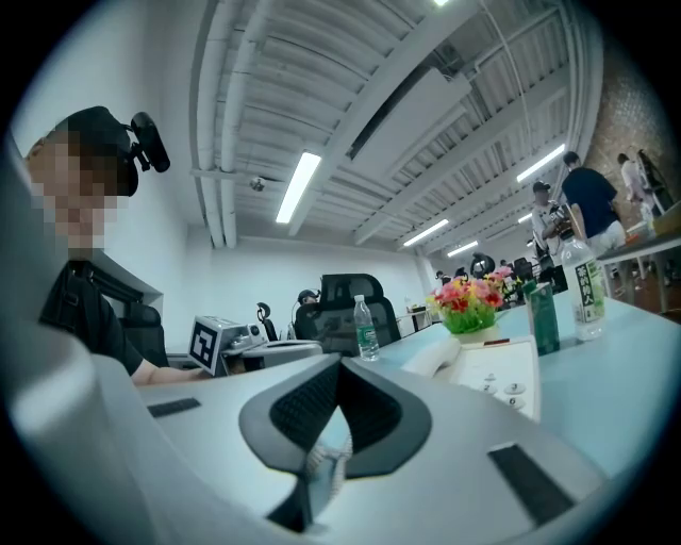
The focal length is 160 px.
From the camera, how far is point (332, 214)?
3198 millimetres

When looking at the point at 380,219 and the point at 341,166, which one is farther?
the point at 380,219

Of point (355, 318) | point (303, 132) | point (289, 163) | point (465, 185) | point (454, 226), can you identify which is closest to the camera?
point (355, 318)

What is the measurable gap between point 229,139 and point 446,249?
601.9cm

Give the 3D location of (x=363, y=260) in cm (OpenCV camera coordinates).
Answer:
(58.1, -29.0, 390.4)

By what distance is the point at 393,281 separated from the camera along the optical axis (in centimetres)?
412.0

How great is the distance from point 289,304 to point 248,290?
2.594 ft

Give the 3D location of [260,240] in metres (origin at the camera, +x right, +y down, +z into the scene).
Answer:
(-1.560, -0.630, 2.944)

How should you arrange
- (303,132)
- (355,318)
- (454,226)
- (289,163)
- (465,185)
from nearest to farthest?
(355,318) < (303,132) < (289,163) < (465,185) < (454,226)

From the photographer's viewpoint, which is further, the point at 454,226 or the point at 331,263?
the point at 454,226

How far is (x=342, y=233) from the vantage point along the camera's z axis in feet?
12.59

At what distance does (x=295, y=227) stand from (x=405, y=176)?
2206 mm

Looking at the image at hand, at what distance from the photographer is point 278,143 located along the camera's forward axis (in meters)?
1.71

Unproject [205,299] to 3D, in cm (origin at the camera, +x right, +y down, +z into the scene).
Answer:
(-224.1, 46.2, 222.6)

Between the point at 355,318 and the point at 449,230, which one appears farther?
the point at 449,230

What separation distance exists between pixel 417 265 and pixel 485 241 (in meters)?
2.50

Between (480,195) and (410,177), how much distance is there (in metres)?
2.03

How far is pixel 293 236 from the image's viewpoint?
10.563 ft

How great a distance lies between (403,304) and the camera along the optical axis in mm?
4023

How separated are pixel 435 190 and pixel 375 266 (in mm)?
2253

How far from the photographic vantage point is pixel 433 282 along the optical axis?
4426mm

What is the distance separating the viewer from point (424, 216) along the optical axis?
3.77 metres

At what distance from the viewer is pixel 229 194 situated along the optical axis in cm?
160.4
